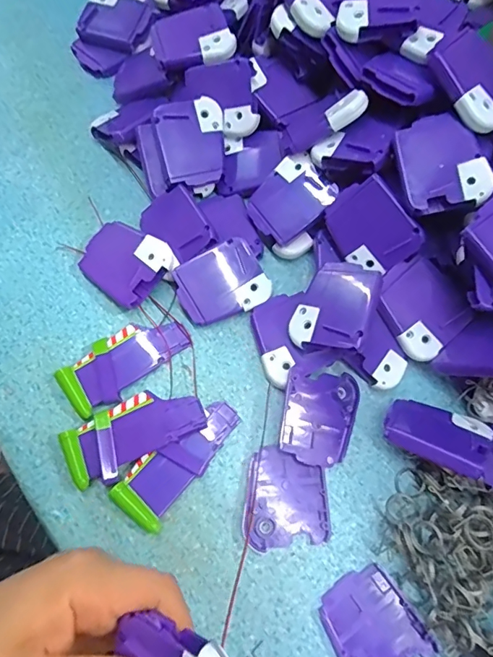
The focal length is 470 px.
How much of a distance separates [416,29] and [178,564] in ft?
1.214

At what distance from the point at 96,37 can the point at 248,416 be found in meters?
0.349

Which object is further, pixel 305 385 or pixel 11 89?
pixel 11 89

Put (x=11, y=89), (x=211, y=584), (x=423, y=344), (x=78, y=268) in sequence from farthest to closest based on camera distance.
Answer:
(x=11, y=89) → (x=78, y=268) → (x=423, y=344) → (x=211, y=584)

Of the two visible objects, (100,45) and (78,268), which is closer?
(78,268)

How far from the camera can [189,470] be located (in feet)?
0.975

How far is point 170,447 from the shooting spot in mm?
299

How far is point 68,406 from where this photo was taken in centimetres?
32.0

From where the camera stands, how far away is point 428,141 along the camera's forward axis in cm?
29.9

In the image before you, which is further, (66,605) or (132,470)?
(132,470)

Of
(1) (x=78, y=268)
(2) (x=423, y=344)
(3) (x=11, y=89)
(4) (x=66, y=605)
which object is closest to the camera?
(4) (x=66, y=605)

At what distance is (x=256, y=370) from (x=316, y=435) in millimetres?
61

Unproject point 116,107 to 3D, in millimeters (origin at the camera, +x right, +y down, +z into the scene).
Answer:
(-109, -185, 392)

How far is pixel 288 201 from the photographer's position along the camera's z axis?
1.117 ft

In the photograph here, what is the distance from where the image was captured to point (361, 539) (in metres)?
0.292

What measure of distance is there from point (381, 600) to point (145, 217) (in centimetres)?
30.1

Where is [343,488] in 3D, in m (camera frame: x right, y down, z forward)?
(0.062, 0.103, 0.303)

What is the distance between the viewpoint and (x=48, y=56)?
41.9cm

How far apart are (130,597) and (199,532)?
10.3 cm

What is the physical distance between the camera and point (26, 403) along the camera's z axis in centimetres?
31.9

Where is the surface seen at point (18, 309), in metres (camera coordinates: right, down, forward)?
(-0.166, -0.014, 0.341)

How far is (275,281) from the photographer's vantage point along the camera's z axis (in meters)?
0.351

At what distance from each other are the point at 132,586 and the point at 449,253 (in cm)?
28.1
